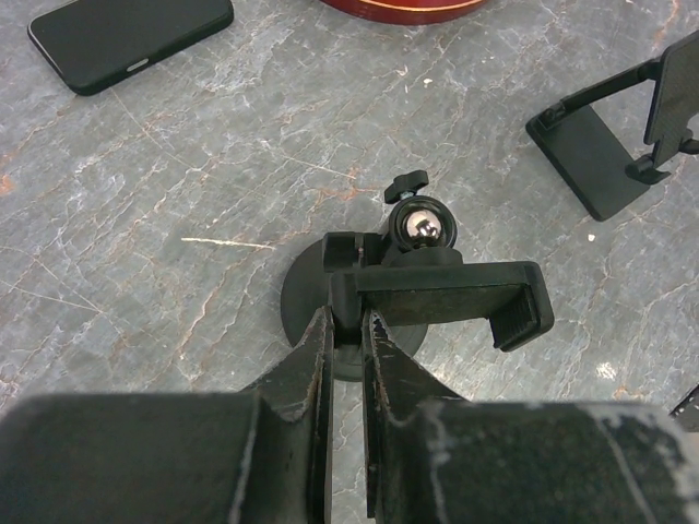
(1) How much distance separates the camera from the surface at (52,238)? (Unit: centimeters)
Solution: 30.5 centimeters
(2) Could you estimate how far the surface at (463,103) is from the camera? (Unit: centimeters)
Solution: 39.1 centimeters
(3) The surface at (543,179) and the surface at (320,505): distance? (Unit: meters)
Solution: 0.376 meters
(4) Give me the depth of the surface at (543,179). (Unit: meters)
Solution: 0.384 meters
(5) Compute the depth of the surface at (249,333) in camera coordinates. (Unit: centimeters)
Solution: 31.0 centimeters
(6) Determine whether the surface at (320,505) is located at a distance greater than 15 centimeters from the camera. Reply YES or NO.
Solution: NO
